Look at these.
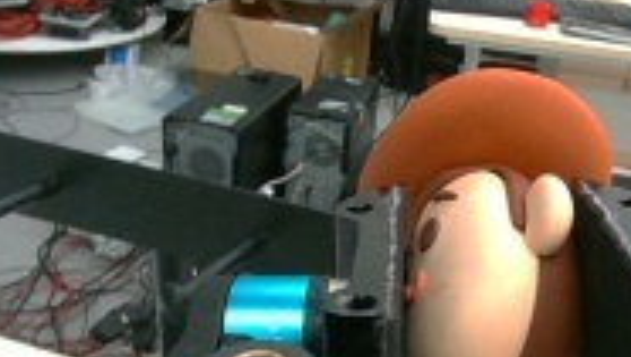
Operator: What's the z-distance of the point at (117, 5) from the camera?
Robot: around 294.4 centimeters
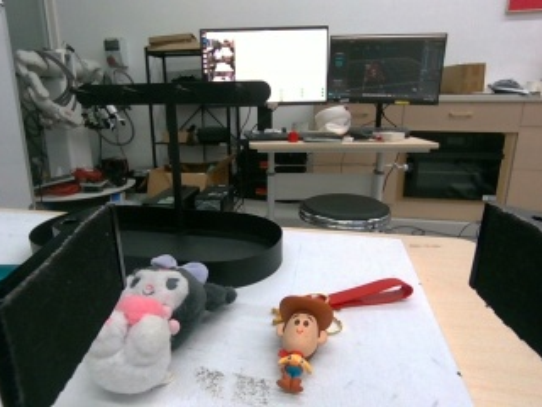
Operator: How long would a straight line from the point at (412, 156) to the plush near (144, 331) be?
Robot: around 265.2 centimeters
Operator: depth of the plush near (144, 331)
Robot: around 21.2 centimeters
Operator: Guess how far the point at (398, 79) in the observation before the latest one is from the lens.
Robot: around 278.1 centimeters
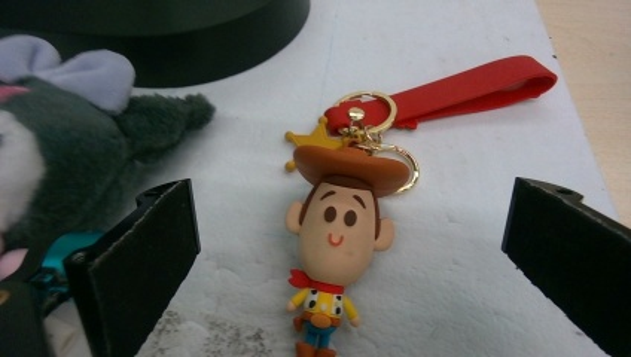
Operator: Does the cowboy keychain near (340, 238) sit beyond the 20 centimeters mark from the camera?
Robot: no
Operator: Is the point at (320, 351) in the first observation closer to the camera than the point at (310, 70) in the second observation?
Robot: yes
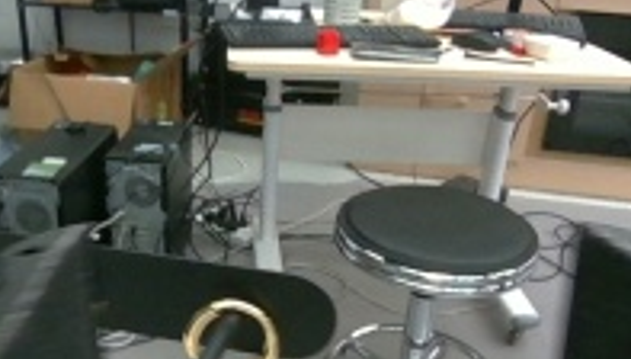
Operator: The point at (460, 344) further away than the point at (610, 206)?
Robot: no
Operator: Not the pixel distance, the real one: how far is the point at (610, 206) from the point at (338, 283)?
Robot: around 114.8 centimeters
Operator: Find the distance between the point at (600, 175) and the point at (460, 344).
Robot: around 138.2 centimeters
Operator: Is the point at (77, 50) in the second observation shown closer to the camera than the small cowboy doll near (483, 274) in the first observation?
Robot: no
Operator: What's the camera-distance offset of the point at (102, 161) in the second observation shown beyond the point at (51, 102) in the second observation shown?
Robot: around 75.4 centimeters
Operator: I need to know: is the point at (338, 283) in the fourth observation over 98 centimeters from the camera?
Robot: yes
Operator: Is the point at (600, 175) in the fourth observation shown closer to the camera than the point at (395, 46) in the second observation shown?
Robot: no
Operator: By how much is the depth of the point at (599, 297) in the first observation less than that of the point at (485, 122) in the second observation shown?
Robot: 234.0 centimeters
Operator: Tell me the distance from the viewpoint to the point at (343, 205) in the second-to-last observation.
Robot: around 10.1 centimeters
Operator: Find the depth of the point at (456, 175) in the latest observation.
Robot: around 238.4 centimeters
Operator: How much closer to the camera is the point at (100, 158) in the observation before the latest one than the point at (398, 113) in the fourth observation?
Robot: 176.3 centimeters
